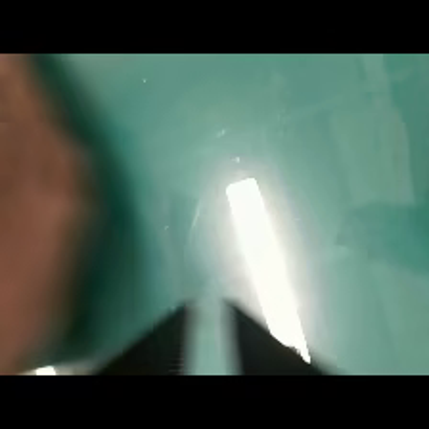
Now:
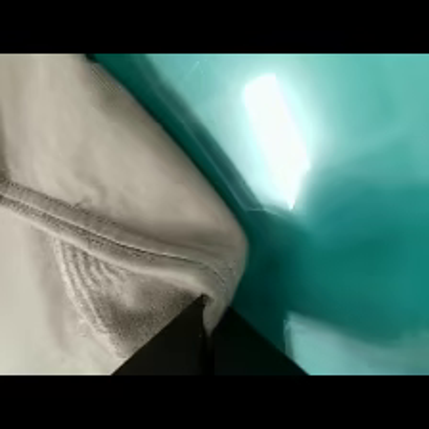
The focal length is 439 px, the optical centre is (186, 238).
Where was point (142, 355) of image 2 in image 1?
on the gripper
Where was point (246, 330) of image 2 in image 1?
on the gripper
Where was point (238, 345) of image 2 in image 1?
on the gripper
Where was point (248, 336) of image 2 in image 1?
on the gripper
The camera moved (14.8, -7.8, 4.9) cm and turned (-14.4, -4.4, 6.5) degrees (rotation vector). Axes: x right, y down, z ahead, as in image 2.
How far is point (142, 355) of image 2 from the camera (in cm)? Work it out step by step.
Match in image 1: it moves with the camera, so can't triangulate
Depth by eye ≈ 13.8 cm
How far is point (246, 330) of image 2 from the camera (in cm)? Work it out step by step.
Match in image 1: it moves with the camera, so can't triangulate
Depth by eye ≈ 15.5 cm
